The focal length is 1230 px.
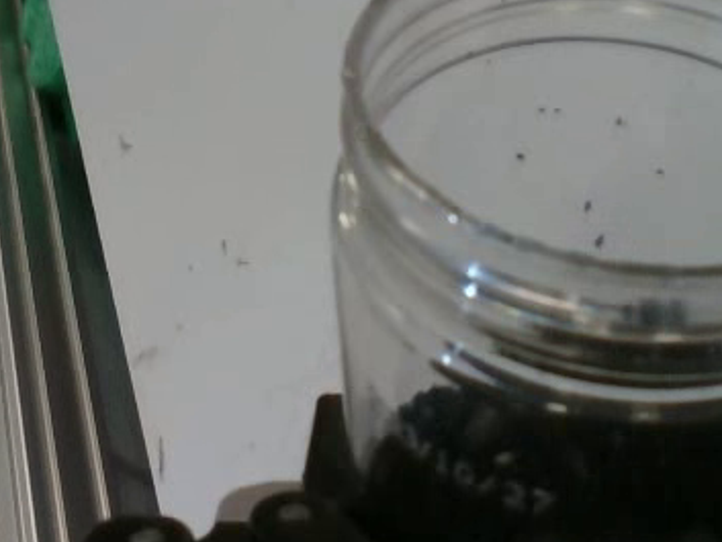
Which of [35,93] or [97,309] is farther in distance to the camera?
[35,93]

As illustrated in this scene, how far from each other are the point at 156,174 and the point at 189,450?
0.151 m

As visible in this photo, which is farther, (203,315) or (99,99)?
(99,99)

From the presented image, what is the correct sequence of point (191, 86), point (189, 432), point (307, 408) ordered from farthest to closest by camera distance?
point (191, 86), point (189, 432), point (307, 408)

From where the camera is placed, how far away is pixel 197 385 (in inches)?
21.38

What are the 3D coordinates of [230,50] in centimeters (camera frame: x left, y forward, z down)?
(6.2, 58.4, -10.5)

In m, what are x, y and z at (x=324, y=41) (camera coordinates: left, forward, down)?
(0.016, 0.521, -0.097)

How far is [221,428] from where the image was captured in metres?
0.522

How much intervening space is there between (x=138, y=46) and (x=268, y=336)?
0.231m

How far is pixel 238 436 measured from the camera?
1.673 feet

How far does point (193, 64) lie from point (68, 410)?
0.241 m

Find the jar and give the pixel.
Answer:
[633,219]

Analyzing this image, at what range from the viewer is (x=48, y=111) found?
919 millimetres

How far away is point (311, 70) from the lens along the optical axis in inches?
20.68

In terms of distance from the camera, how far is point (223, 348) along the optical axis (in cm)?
53.3

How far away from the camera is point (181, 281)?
57.3 centimetres

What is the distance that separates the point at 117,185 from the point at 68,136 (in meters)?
0.302

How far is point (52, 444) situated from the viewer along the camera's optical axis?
70.5cm
